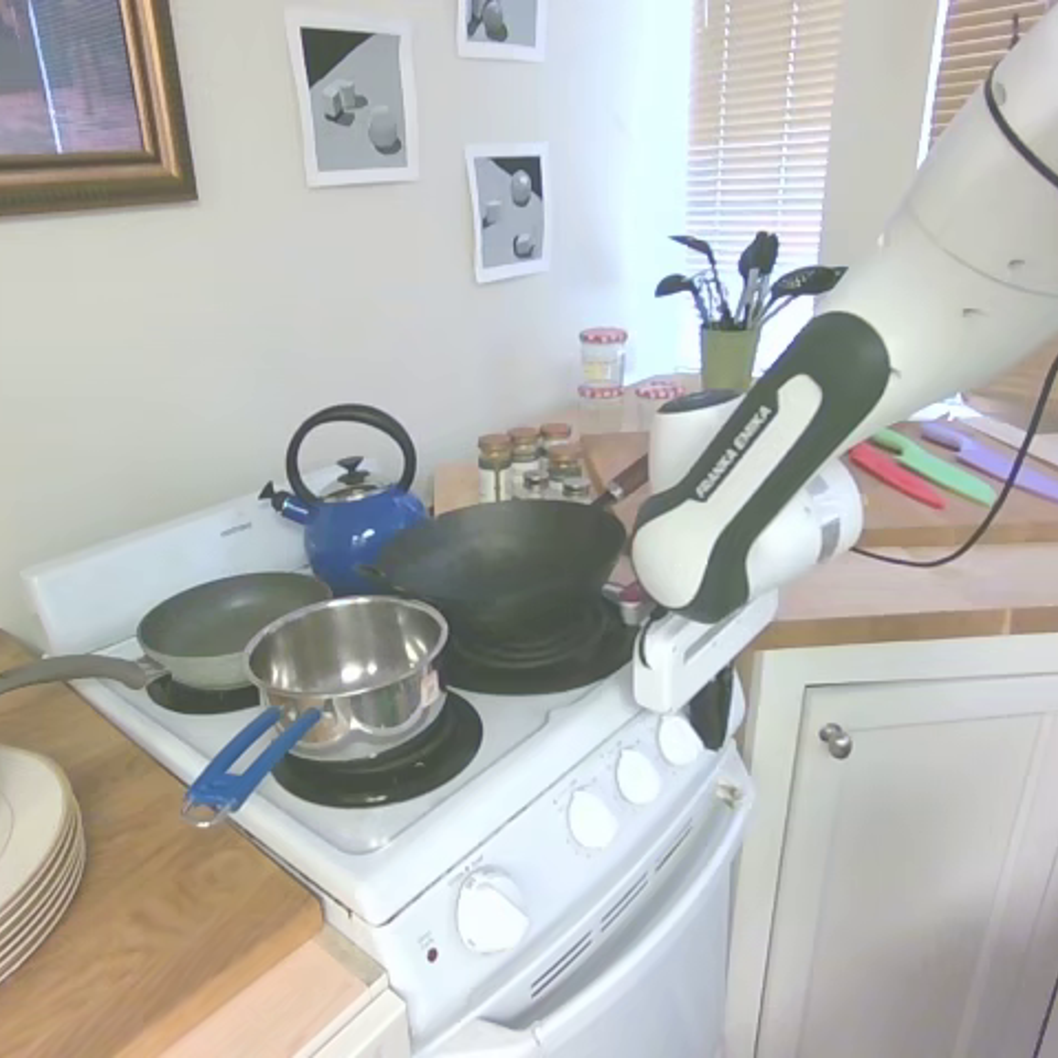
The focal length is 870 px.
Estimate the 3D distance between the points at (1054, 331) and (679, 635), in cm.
34.9
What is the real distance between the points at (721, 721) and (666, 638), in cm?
16.0
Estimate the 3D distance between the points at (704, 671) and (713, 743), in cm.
10.8
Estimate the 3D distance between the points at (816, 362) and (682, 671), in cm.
32.7
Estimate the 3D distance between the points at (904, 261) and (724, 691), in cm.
45.7
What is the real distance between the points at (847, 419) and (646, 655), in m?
0.29
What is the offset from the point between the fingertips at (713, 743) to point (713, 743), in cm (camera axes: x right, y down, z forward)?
-0.4, -0.3, -1.2
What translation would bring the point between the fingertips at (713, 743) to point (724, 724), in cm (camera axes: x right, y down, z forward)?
0.5, -2.3, -1.6
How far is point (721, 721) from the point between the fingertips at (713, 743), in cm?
3.2
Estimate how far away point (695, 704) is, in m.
0.81
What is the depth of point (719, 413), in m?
0.67
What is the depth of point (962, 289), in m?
0.44
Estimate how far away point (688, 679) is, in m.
0.74
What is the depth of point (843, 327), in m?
0.47
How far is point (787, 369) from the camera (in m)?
0.50
